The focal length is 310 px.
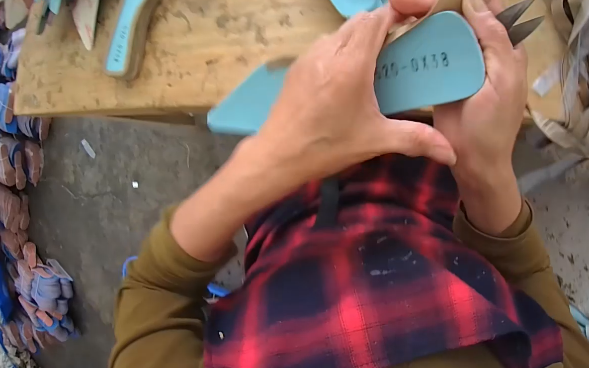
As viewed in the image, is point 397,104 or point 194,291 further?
point 194,291

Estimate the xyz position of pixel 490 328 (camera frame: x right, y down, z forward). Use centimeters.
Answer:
(11.2, 9.1, 14.2)

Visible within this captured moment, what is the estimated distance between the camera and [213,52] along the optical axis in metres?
0.394

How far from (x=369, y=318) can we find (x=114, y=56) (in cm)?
47.1

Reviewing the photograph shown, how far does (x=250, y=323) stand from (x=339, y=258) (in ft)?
0.275

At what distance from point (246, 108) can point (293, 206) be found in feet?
0.643

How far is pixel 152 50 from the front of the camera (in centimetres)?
40.9

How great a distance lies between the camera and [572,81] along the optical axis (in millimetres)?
303

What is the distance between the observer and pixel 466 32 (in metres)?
0.140

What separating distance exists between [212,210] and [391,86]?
0.154 m

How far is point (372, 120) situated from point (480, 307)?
0.138 m

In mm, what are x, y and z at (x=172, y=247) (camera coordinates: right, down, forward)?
(-104, 55, 245)

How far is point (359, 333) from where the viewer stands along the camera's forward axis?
0.174 meters

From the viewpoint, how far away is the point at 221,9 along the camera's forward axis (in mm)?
384

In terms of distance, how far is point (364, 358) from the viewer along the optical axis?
6.42 inches

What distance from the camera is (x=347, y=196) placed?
1.428 ft

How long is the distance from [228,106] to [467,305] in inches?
10.35

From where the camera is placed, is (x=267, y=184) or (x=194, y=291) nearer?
(x=267, y=184)

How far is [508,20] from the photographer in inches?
5.34

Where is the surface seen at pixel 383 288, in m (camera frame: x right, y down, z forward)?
(0.058, 0.072, 0.195)
